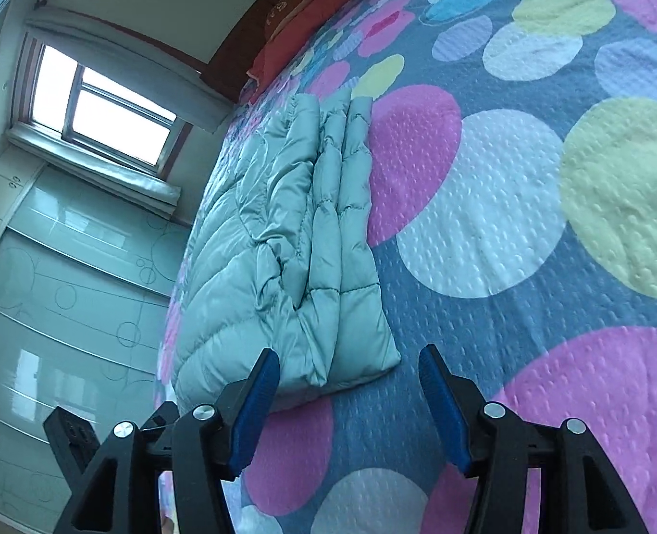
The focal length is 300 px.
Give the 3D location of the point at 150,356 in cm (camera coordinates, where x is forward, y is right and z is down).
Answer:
(181.8, -132.4, 63.5)

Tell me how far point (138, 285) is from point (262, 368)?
240.4cm

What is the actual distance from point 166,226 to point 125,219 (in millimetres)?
405

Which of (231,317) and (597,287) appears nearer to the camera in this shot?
(597,287)

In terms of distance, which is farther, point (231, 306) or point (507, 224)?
point (231, 306)

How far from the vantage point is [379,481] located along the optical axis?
12.0 centimetres

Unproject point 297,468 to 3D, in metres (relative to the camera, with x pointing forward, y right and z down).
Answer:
(0.166, -0.024, 0.136)

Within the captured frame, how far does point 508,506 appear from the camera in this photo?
3.6 cm

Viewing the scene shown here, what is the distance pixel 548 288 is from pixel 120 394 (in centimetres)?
226.2

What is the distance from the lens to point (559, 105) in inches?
4.33

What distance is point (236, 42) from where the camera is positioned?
1.316 meters

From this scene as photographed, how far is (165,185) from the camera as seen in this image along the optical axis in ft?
7.090

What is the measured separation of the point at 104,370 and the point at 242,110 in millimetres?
1893

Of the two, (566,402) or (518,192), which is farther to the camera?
(518,192)

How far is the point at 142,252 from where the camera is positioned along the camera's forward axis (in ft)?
6.977

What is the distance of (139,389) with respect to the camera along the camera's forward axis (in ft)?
5.372

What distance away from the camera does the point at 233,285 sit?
153 mm
